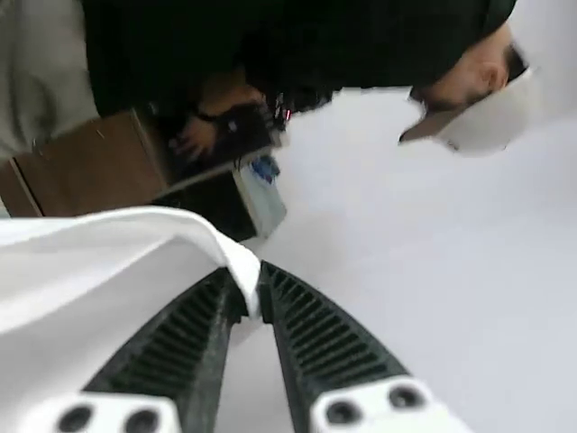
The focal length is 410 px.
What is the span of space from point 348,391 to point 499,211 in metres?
1.261

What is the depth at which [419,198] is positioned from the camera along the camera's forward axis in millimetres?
1279

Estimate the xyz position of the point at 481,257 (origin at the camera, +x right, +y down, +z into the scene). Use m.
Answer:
(0.523, 0.120, 1.084)

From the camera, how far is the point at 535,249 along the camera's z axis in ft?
3.461

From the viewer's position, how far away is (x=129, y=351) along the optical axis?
9.1 centimetres

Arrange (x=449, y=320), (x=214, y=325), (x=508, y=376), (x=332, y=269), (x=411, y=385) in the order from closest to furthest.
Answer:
(x=411, y=385), (x=214, y=325), (x=508, y=376), (x=449, y=320), (x=332, y=269)

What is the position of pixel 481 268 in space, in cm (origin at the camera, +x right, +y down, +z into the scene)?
(51.1, 14.5, 105.9)

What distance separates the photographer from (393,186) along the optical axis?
4.330 feet

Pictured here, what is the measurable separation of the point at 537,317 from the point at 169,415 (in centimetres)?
103.7

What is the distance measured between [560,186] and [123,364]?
1.376 metres

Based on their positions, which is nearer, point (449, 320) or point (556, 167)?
point (449, 320)

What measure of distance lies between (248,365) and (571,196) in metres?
0.992

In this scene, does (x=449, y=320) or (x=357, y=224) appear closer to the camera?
(x=449, y=320)

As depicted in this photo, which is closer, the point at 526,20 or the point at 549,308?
the point at 549,308

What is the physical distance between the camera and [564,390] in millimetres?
778

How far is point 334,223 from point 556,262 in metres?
0.591

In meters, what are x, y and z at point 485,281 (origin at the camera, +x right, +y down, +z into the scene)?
(0.503, 0.174, 1.024)

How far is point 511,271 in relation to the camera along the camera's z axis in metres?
1.023

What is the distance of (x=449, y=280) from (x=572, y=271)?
273mm

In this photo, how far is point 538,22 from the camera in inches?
49.02

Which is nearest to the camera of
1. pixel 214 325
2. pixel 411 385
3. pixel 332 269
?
pixel 411 385

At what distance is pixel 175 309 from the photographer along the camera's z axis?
104 millimetres

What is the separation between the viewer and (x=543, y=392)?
0.788 metres
